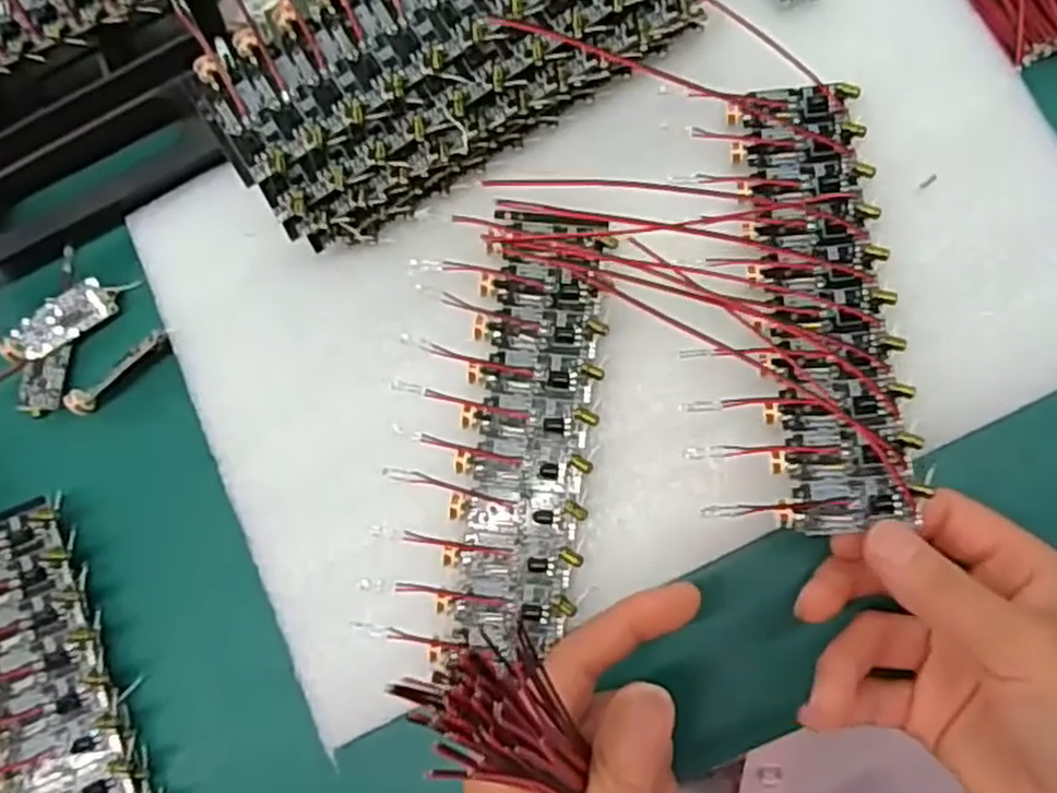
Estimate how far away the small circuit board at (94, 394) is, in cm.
31.4
